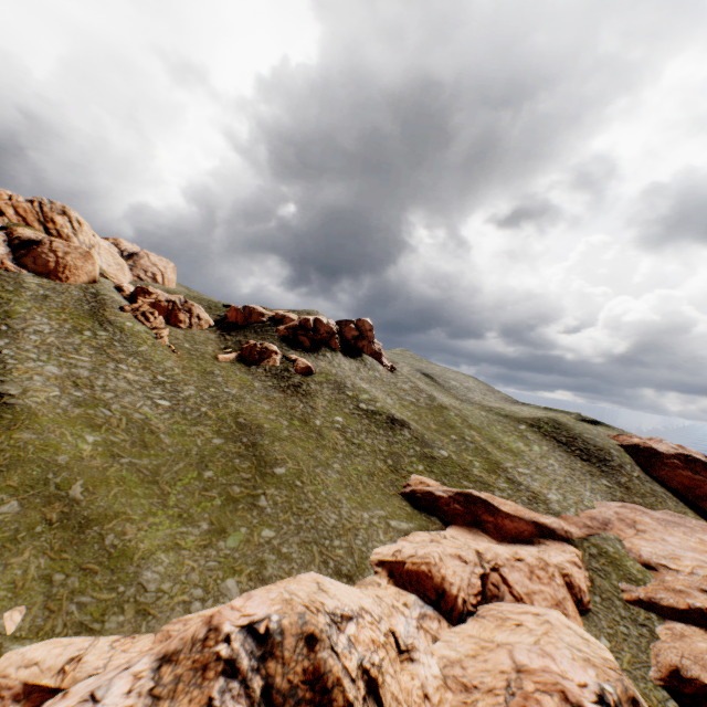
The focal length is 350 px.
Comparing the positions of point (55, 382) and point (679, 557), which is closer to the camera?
point (55, 382)

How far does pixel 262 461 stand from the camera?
111 feet

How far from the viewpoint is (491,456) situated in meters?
49.8

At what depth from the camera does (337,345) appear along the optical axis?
2527 inches

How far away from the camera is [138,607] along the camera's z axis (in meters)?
19.2

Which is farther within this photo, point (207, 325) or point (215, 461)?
point (207, 325)

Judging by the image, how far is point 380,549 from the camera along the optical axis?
1100 inches

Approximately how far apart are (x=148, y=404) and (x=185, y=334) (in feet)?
71.1

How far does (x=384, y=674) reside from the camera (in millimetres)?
16281

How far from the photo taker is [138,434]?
103 feet

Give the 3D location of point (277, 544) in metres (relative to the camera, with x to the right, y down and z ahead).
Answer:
(-5.51, 13.88, 25.75)

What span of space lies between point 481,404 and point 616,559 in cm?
4309

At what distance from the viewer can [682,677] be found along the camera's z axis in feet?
79.5

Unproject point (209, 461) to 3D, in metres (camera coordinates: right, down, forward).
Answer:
(-12.95, 9.68, 31.77)

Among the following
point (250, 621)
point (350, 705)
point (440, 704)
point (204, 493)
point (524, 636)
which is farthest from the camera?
point (204, 493)

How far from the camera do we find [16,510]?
69.8 ft

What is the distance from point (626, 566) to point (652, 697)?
43.3 feet

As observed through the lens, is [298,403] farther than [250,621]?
Yes

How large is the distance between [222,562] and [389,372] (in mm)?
49155

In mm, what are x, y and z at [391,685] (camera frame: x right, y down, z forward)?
(1764, 15362, 16359)

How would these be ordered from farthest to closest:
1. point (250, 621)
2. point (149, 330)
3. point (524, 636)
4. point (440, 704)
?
point (149, 330) → point (524, 636) → point (440, 704) → point (250, 621)

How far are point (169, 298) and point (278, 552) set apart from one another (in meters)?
47.5

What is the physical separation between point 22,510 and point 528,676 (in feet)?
98.7
